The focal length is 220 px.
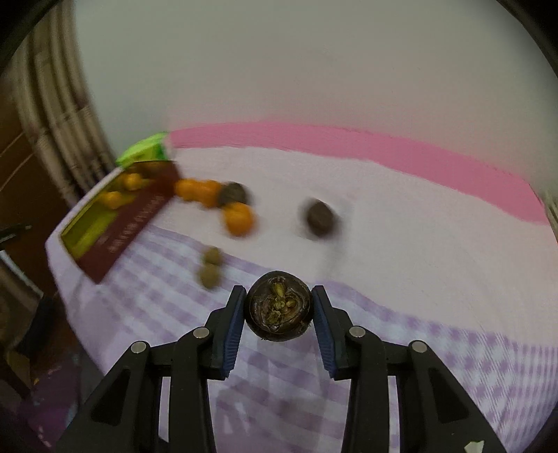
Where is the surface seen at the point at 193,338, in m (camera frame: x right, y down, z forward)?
(-0.033, 0.040, 0.073)

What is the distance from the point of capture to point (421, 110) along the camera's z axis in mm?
317

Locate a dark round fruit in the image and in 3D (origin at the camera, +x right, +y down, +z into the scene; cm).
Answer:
(278, 306), at (0.0, 3.5, 10.5)

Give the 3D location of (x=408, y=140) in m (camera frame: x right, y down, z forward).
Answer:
(0.287, -0.211, 0.374)

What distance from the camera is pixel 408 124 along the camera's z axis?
355 mm

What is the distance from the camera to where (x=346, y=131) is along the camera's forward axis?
0.422m

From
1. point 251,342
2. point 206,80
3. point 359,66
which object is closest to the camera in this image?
point 251,342

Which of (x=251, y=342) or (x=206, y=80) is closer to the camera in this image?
(x=251, y=342)

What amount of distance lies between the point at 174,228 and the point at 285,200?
161 mm

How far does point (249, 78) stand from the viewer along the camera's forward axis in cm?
42.7

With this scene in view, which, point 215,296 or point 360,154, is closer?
point 215,296

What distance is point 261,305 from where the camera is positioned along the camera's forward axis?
106 mm

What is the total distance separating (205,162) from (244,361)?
37.6 cm

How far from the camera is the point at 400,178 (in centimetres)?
29.4

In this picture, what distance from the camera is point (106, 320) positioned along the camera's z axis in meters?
0.187

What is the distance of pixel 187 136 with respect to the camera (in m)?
0.560

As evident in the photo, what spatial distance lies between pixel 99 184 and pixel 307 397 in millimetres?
726

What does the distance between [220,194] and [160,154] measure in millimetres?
298
